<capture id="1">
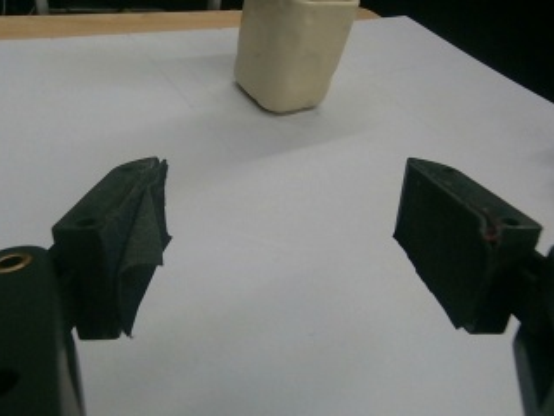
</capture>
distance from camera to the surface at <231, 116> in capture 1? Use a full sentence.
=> From where the picture was taken, the surface at <231, 116> in capture 1 is about 351 mm away.
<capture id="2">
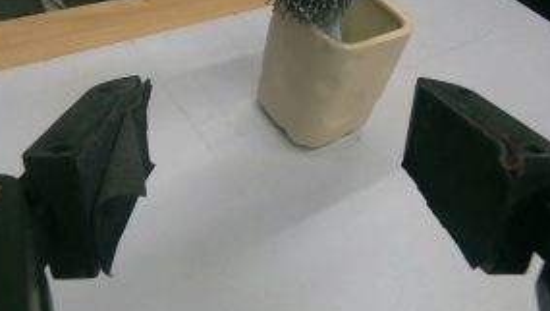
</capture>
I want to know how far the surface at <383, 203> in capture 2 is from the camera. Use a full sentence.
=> The surface at <383, 203> in capture 2 is at a depth of 328 mm.
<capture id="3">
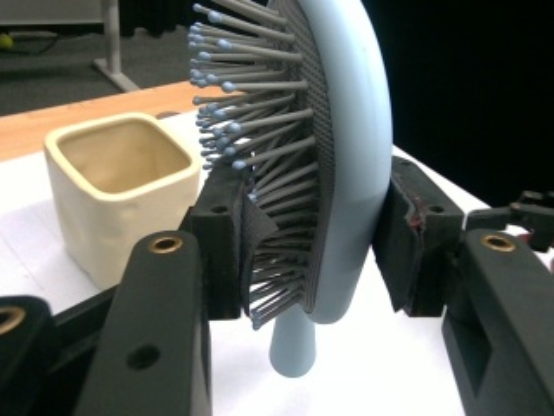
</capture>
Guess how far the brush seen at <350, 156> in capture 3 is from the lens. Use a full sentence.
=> The scene depth at the brush seen at <350, 156> in capture 3 is 90 mm.
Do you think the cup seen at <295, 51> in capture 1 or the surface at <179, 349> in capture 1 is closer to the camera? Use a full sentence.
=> Weighing the cup seen at <295, 51> in capture 1 against the surface at <179, 349> in capture 1 for camera distance, the nearer is the surface at <179, 349> in capture 1.
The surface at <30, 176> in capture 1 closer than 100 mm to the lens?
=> No.
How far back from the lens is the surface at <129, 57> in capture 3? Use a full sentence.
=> Looking through the camera, the surface at <129, 57> in capture 3 is about 1928 mm away.
